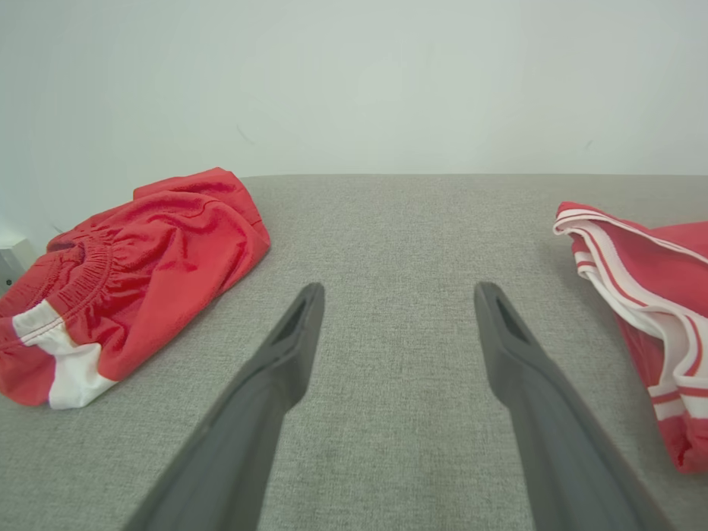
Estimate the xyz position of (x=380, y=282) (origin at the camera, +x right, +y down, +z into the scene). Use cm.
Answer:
(2.1, 1.2, 26.8)

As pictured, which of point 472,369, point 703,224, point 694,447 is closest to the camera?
point 694,447

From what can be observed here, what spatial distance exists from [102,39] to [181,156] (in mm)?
203

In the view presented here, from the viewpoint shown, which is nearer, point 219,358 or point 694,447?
point 694,447

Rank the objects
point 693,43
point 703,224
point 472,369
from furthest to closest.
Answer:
point 693,43 → point 703,224 → point 472,369

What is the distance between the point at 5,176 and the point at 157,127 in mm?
369

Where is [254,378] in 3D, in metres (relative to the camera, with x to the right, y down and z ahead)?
(-0.020, 0.023, 0.075)

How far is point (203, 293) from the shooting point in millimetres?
264

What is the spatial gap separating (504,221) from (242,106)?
503 millimetres

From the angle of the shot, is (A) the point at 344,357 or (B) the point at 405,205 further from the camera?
(B) the point at 405,205

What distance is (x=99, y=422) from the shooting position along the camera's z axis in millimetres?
210

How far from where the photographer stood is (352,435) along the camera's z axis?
183 mm

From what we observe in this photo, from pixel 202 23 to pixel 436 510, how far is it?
700mm

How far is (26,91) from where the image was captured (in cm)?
67.9

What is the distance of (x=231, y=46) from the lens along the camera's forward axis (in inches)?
23.48

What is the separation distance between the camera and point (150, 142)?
69.2 centimetres

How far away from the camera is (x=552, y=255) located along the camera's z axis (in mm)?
270

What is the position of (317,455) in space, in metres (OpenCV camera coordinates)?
(-0.018, 0.094, 0.178)

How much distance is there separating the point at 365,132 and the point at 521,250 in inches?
16.53

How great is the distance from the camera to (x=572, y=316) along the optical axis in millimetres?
219

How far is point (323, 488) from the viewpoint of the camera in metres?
0.167

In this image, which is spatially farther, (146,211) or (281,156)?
(281,156)

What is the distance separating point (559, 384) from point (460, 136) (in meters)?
0.603
